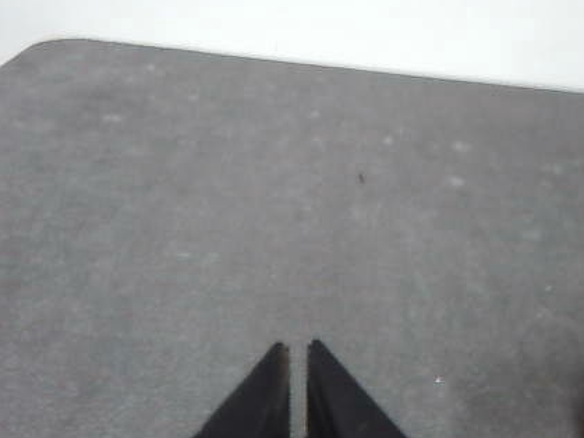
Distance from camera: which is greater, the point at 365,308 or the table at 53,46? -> the table at 53,46
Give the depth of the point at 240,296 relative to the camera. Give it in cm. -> About 34.8 cm.
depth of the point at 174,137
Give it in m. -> Around 0.514 m.
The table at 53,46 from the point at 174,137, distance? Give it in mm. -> Roughly 260 mm.
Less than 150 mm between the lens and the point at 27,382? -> no
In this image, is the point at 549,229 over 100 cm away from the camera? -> no
